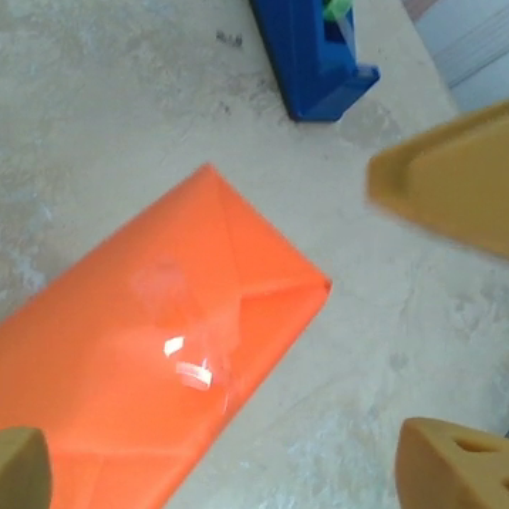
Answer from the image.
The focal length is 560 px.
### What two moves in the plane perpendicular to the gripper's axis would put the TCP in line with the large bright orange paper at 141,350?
2.3 cm left; 3.0 cm down

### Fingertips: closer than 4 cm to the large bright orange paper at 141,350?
nope

